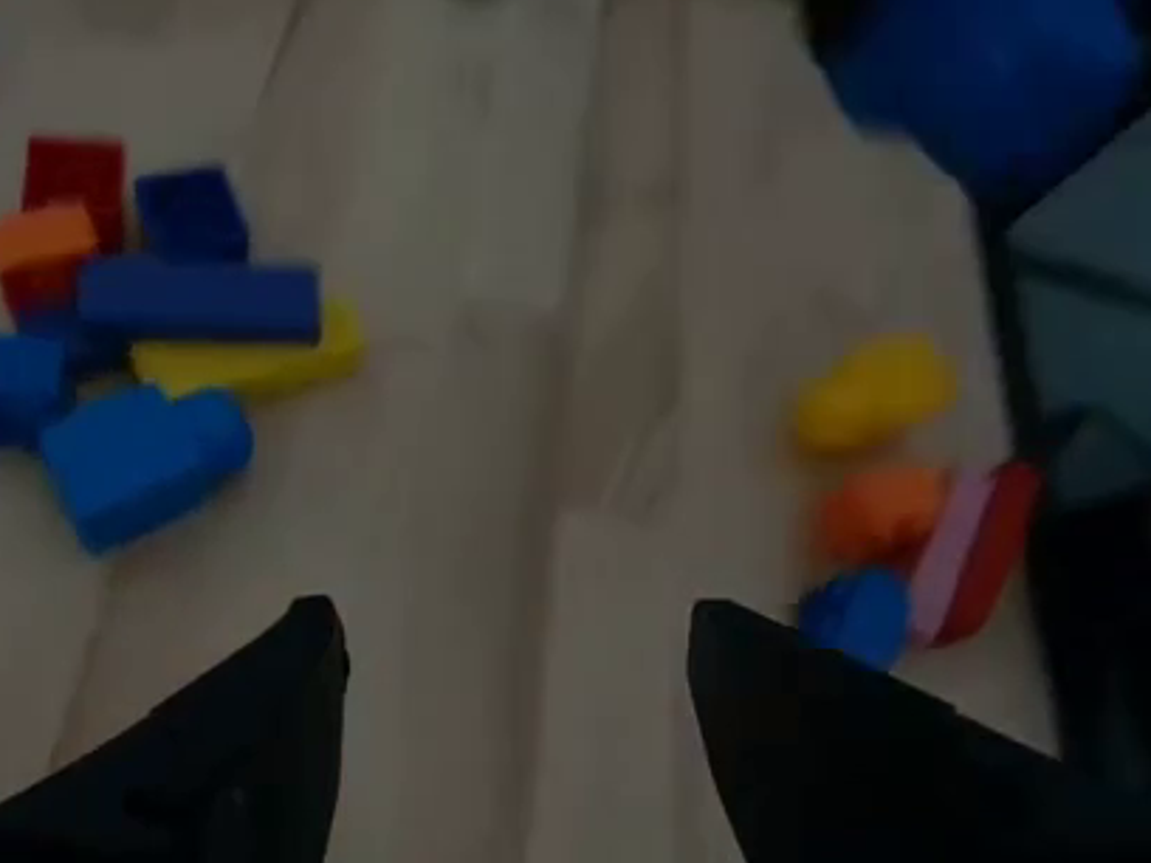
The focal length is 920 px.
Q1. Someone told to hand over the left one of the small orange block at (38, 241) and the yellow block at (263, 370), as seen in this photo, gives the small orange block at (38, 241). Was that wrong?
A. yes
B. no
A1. B. no

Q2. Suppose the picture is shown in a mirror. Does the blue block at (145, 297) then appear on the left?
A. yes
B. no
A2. B. no

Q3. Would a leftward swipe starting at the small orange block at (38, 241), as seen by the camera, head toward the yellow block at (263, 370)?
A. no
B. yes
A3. A. no

